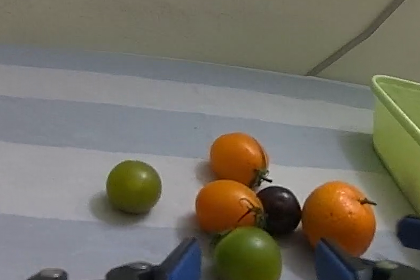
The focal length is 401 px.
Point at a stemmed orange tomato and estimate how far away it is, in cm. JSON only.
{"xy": [227, 206], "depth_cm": 17.8}
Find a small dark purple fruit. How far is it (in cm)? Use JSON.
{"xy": [280, 210], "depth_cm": 19.6}
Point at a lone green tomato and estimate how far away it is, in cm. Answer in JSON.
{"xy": [133, 186], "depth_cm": 17.8}
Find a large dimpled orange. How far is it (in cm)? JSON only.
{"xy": [339, 223], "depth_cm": 18.2}
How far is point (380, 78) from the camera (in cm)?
31.8
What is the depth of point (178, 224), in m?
0.192
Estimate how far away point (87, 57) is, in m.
0.328
